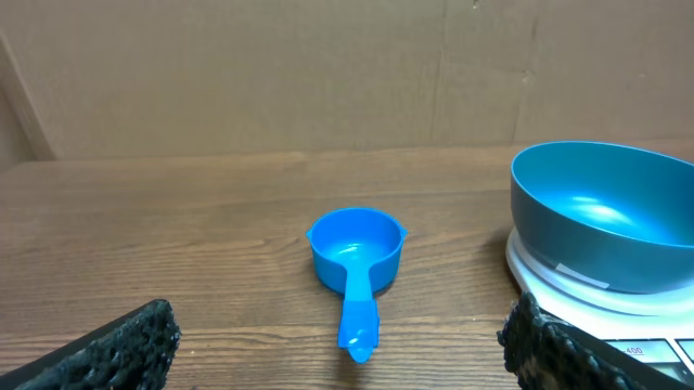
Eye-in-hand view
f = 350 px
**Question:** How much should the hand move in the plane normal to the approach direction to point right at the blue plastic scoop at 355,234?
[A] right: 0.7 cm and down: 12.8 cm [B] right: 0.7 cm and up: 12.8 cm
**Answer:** [A] right: 0.7 cm and down: 12.8 cm

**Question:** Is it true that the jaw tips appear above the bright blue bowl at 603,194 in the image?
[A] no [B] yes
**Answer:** [A] no

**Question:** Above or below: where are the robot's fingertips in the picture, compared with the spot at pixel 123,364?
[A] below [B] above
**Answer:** [B] above

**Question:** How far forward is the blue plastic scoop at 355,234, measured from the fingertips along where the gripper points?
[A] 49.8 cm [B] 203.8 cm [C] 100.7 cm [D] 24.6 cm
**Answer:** [D] 24.6 cm

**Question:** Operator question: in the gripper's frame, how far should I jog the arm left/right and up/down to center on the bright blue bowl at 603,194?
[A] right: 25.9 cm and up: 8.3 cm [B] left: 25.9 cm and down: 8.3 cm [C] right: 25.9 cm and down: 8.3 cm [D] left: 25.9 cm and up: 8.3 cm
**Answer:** [C] right: 25.9 cm and down: 8.3 cm

